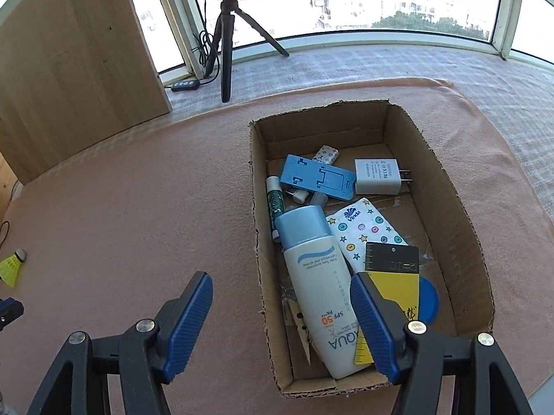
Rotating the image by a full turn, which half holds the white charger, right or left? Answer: right
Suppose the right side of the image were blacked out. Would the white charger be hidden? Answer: yes
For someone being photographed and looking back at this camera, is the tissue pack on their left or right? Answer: left
